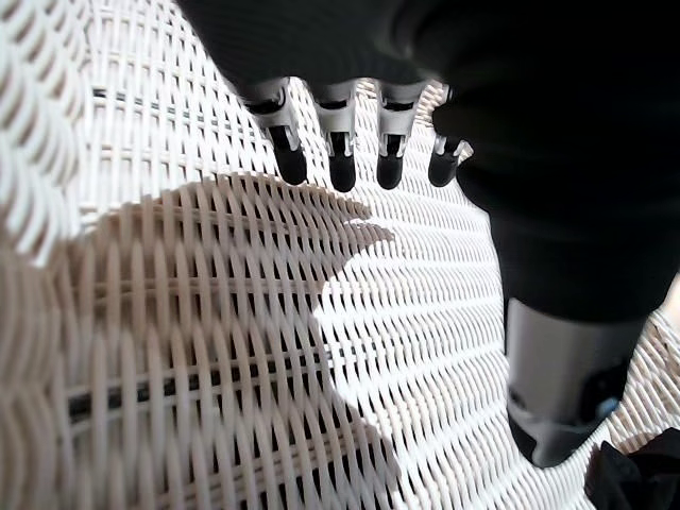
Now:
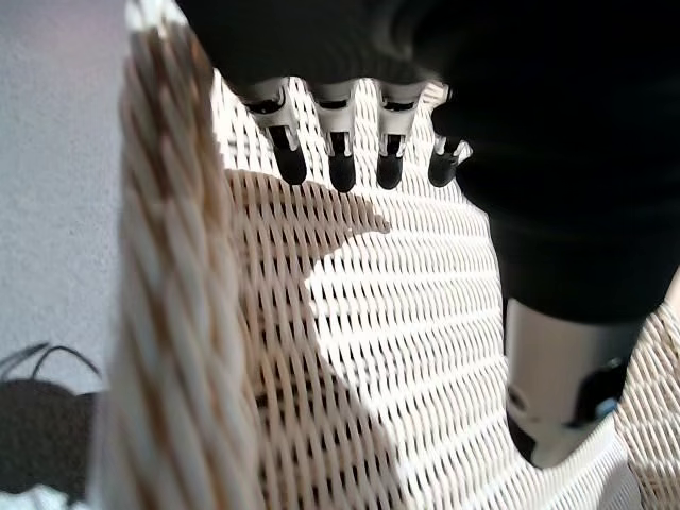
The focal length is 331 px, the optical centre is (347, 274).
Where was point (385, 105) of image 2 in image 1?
on the gripper
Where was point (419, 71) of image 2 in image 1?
on the gripper
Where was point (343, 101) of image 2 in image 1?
on the gripper
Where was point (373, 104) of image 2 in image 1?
[306, 109]
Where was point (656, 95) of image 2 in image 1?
on the gripper
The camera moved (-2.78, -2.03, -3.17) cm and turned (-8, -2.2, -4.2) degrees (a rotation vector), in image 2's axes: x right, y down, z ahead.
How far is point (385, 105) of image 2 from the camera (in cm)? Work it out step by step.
Same point in image 1: it moves with the camera, so can't triangulate
Depth: about 11.3 cm
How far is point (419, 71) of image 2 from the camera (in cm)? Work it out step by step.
Same point in image 1: it moves with the camera, so can't triangulate
Depth: about 6.4 cm
